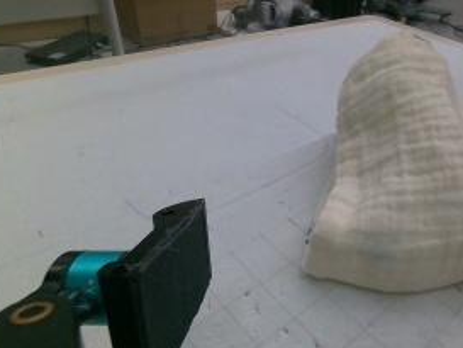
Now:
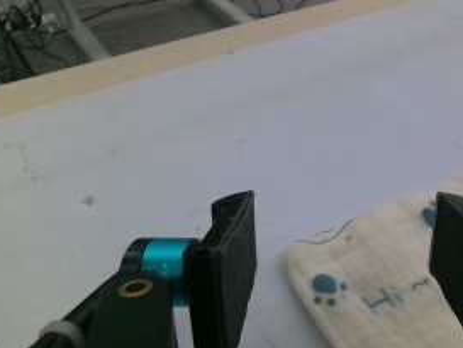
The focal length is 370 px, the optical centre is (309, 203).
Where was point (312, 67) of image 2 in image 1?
[183, 72]
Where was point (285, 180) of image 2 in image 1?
[152, 130]
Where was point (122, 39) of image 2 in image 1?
hidden
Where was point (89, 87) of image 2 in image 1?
out of view
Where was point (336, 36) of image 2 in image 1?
[204, 56]
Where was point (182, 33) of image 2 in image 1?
hidden
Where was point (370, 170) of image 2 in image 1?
[216, 124]
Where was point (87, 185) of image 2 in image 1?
out of view
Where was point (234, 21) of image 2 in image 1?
hidden
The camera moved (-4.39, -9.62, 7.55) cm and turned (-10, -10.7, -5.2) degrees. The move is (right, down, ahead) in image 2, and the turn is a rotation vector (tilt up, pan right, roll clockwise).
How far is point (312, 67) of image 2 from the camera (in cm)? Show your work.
Match in image 1: (183, 72)
Lens distortion: small
Corrected for the turn = (183, 72) rotated by (10, 10.7, 5.2) degrees = (265, -7)
Parallax in y = -7 - 67 = -74 px
Pixels from centre = -7 - 203 = -210 px
Depth = (focal length · move down - pixels from centre · move ahead) / parallax = (370 · (-9.62) - (-210) · 7.55) / (-74) = (-3559.4 - (-1585.5)) / (-74) = -1973.9 / (-74) = 26.7 cm
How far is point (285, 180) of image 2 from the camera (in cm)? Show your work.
Match in image 1: (152, 130)
Lens distortion: small
Corrected for the turn = (152, 130) rotated by (10, 10.7, 5.2) degrees = (232, 55)
Parallax in y = 55 - 180 = -125 px
Pixels from centre = 55 - 203 = -148 px
Depth = (focal length · move down - pixels from centre · move ahead) / parallax = (370 · (-9.62) - (-148) · 7.55) / (-125) = (-3559.4 - (-1117.4)) / (-125) = -2442 / (-125) = 19.5 cm
